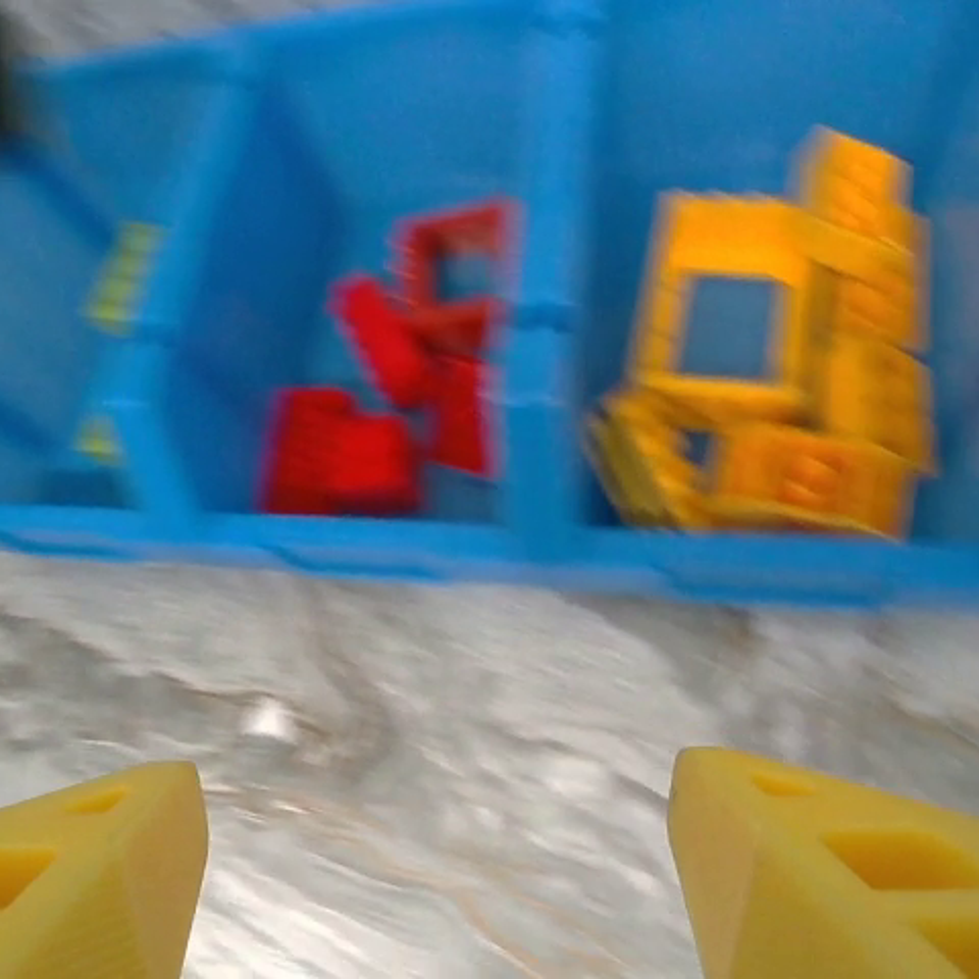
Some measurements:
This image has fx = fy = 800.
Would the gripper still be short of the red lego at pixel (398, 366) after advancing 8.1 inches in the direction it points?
Yes

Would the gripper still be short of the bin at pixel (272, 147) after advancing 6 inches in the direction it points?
Yes

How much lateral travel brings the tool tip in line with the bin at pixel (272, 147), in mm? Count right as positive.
-72

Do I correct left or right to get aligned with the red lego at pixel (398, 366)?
left

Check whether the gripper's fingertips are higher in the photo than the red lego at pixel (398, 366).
No

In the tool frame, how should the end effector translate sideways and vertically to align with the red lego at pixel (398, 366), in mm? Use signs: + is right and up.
(-13, -31)

